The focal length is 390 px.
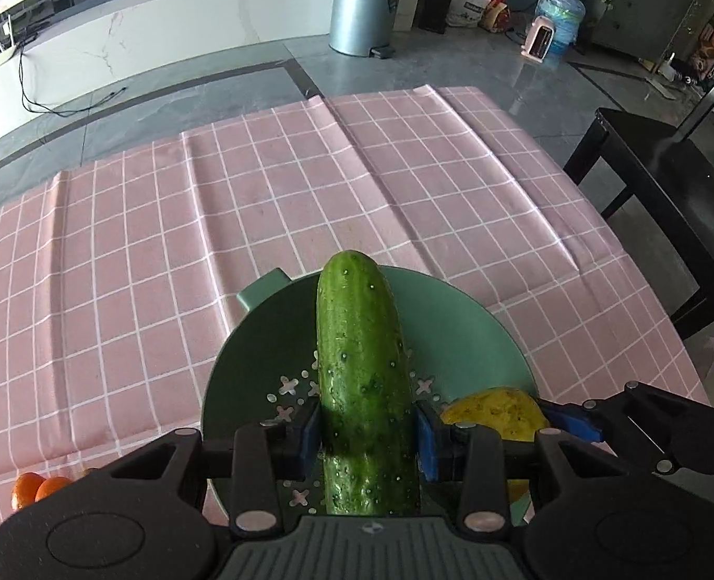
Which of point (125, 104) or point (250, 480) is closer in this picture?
point (250, 480)

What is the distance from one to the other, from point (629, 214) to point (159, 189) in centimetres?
143.9

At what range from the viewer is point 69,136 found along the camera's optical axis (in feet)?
3.242

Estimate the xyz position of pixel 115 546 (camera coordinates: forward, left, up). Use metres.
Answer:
(0.044, 0.040, -0.041)

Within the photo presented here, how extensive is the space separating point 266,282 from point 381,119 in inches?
12.63

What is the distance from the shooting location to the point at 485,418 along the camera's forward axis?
0.168 m

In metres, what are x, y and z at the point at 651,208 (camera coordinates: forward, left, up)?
(0.500, -0.483, 0.145)

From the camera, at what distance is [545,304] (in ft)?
1.129

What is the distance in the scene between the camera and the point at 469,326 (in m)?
0.250

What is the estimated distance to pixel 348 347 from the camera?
13.5 centimetres

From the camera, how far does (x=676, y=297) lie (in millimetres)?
984

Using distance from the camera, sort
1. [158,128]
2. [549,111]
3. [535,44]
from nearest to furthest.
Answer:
[158,128] < [549,111] < [535,44]

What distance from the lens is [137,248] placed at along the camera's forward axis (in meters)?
0.327

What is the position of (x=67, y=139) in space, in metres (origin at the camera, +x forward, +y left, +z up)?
(0.983, 0.989, 0.533)

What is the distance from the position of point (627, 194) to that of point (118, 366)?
118.8 cm

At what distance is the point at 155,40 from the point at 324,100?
1.191 m

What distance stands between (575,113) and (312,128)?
153.7cm

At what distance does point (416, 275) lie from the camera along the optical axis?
0.243 meters

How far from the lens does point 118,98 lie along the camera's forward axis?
1.099 metres

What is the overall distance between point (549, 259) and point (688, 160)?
576 millimetres

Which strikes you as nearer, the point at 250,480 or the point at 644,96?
the point at 250,480

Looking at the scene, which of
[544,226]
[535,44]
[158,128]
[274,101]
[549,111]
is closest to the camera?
[544,226]
